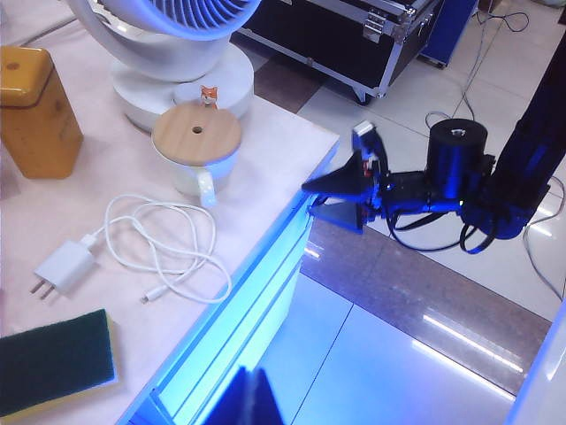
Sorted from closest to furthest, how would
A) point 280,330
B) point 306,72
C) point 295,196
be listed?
1. point 295,196
2. point 280,330
3. point 306,72

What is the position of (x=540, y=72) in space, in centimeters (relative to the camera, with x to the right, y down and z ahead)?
(140.9, -79.6, 226.9)

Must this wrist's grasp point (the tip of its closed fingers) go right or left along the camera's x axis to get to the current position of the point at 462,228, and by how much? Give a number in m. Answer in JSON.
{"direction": "right", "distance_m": 0.223}

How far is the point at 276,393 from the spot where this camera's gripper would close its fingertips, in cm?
109.5

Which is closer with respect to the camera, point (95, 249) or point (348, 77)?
point (95, 249)

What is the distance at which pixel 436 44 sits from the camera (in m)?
2.10

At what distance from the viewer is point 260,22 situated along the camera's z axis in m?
1.87

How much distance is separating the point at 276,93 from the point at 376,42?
50.2 cm

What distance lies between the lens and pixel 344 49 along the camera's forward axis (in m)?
1.74

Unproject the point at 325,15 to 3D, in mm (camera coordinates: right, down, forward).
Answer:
(147, -826, 1684)

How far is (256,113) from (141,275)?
313 millimetres

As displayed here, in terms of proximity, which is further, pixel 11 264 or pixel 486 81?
pixel 486 81

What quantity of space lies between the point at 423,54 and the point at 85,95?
77.38 inches

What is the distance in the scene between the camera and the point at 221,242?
0.49m

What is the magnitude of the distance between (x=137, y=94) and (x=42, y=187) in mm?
171

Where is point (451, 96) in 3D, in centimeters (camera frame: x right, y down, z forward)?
(81.3, -59.4, 204.0)

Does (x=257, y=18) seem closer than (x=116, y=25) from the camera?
No

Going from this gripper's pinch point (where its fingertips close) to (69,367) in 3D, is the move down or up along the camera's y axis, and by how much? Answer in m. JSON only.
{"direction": "down", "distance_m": 0.100}

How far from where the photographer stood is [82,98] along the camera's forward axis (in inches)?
24.06

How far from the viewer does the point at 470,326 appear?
4.175ft

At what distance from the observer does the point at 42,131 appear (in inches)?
18.03

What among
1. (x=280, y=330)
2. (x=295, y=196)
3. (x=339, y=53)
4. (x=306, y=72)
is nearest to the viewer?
(x=295, y=196)

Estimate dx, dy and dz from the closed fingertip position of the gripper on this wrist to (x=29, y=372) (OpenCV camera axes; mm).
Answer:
(-220, 101, 258)

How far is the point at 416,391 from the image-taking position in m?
1.14

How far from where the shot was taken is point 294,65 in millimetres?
2031

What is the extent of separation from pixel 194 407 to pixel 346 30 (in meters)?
1.54

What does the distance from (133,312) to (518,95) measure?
2.28 m
